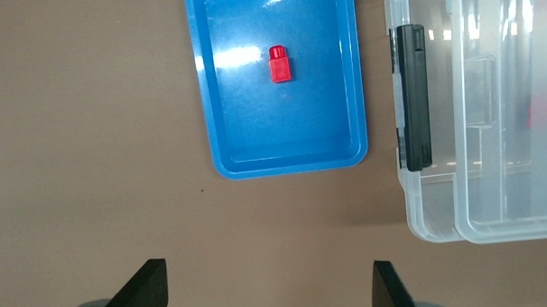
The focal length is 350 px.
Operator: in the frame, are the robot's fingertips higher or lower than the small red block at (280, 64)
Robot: lower
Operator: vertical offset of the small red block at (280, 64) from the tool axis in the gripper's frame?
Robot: up: 16.3 cm
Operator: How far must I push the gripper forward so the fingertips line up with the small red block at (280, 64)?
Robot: 41.4 cm
